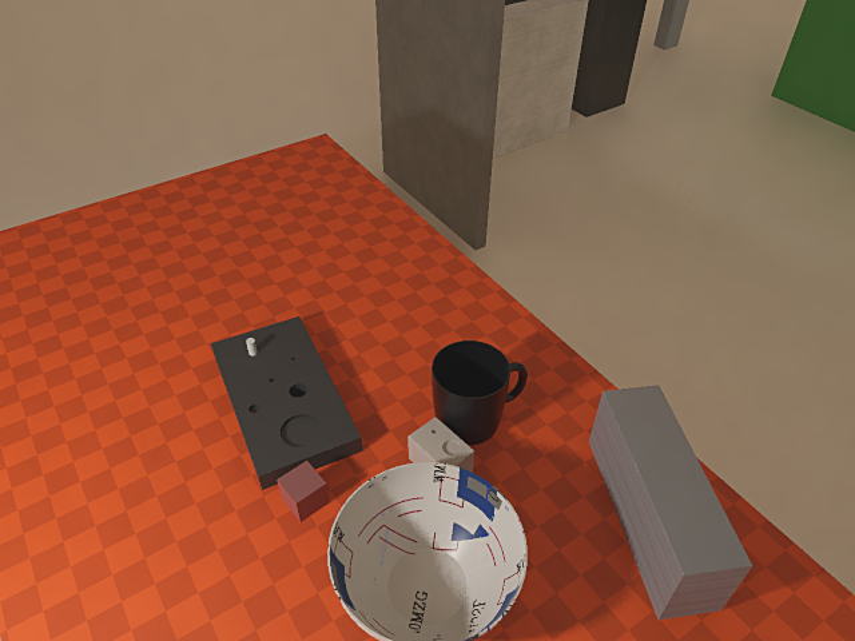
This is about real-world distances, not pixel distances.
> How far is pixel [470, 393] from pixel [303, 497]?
241 mm
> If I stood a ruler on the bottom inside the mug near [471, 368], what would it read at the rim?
83 mm
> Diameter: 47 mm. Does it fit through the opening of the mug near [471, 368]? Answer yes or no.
yes
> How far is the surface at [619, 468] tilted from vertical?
0 deg
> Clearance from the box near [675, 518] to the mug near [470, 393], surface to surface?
86 mm
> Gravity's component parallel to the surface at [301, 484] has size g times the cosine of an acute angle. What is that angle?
90 deg
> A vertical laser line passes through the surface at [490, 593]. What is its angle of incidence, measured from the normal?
49 deg
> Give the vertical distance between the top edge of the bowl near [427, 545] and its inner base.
75 mm
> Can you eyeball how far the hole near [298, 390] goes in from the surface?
16 mm
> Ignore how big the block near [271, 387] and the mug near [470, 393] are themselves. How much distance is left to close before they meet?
87 mm
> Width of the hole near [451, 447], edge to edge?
20 mm
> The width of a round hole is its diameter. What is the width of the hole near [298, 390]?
22 mm
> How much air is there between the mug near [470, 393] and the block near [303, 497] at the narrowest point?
145 mm
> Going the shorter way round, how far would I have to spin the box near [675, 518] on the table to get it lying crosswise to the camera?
82 deg
